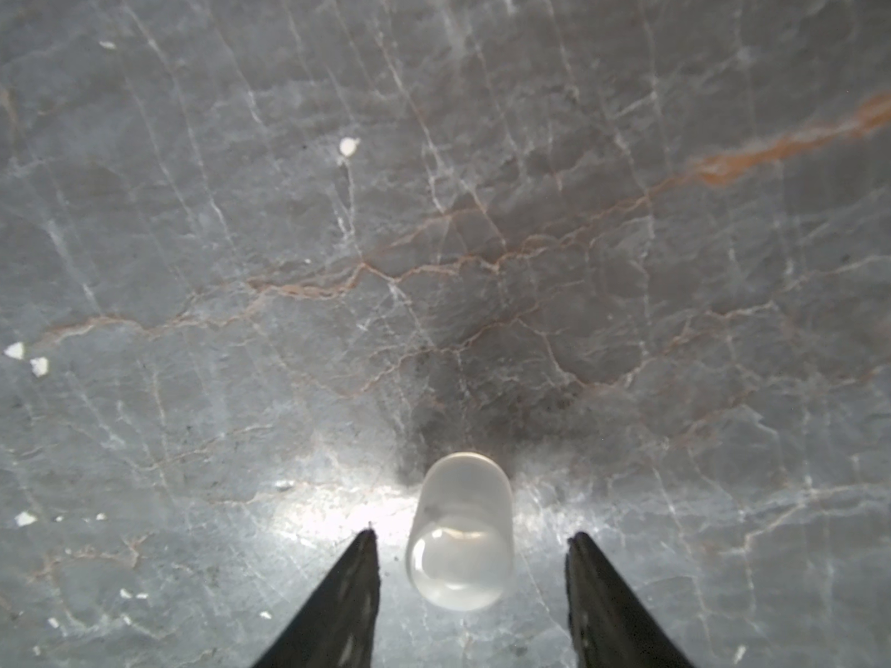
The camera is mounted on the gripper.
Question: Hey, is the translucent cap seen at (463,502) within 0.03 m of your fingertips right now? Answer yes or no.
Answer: yes

